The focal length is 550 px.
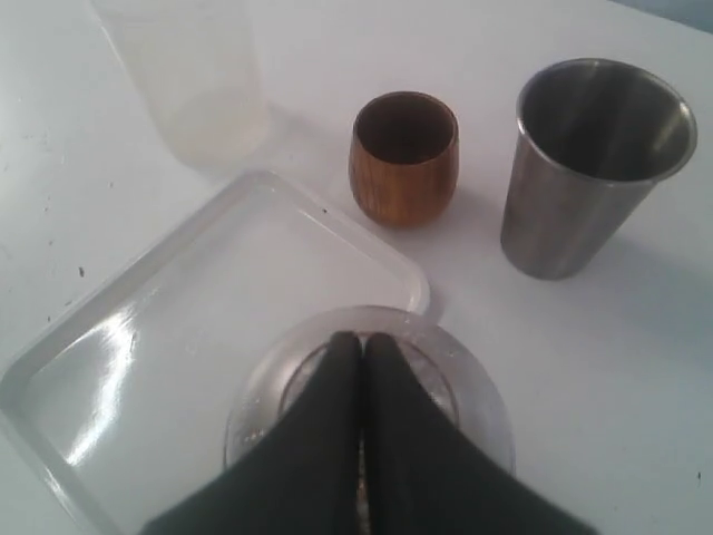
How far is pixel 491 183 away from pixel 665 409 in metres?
0.18

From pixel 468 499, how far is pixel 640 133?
31.0 cm

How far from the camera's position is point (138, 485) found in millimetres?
317

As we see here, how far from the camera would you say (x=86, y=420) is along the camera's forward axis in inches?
13.26

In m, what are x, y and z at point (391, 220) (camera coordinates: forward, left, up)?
(0.386, -0.010, 0.012)

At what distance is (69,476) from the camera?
1.048 ft

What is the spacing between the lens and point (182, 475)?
31.8 cm

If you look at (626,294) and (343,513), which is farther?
(626,294)

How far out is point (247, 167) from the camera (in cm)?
43.2

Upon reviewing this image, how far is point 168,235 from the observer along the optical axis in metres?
0.39

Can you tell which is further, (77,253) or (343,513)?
(77,253)

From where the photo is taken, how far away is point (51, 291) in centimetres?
38.6

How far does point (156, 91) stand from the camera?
39.2cm

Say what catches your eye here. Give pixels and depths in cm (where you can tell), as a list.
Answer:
- brown wooden cup (403, 156)
- tray (202, 323): 36.7 cm
- frosted plastic cup (191, 84): 38.6 cm
- lid (474, 395)

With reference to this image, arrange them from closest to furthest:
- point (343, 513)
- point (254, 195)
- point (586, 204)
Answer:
1. point (343, 513)
2. point (586, 204)
3. point (254, 195)

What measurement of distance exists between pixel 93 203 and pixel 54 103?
123 millimetres

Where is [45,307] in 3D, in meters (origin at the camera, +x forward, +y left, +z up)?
(0.379, 0.217, -0.046)

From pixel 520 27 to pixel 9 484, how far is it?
508 millimetres
